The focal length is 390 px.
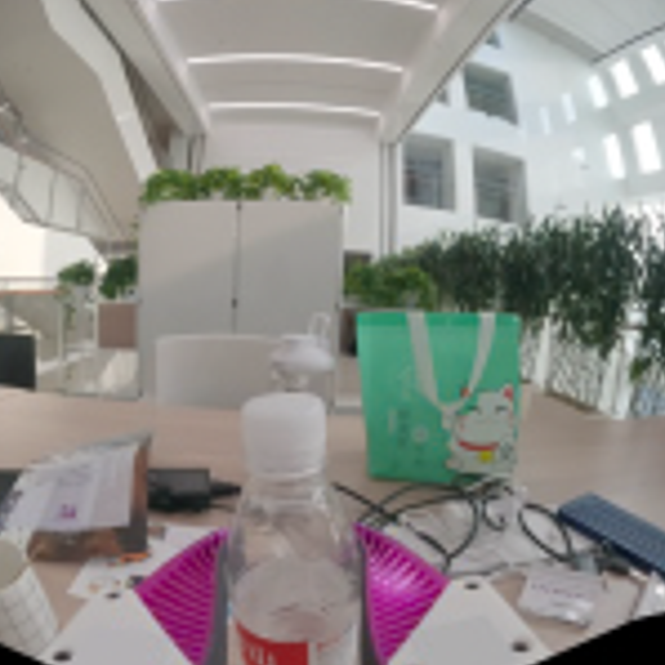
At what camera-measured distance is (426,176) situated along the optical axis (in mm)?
7690

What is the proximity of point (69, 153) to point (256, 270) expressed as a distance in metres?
4.232

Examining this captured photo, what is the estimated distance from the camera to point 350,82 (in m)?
6.561

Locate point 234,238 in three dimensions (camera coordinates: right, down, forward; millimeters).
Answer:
(-692, -690, 2706)

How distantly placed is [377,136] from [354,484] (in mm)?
8858

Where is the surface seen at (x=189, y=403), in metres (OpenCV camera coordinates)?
(-0.358, 0.176, 0.925)

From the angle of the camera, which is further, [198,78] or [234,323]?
[198,78]

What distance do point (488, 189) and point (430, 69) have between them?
8.874 feet

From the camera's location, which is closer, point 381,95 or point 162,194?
point 162,194

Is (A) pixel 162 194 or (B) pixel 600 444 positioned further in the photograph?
(A) pixel 162 194

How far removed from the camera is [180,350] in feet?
3.021

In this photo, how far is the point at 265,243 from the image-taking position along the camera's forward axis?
273.8cm

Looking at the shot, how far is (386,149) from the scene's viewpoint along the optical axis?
7959 millimetres

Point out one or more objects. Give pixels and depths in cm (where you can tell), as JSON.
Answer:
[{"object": "book", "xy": [82, 497], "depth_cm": 35.5}, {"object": "clear plastic water bottle", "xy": [287, 573]}, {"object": "table", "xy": [618, 461], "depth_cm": 61.7}, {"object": "dark wallet", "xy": [631, 551]}, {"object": "green shopping bag", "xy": [444, 386], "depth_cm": 51.6}]

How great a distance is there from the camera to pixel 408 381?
1.728ft

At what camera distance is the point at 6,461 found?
42.0 centimetres

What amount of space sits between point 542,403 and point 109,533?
2.906 m

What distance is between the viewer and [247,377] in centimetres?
93.8
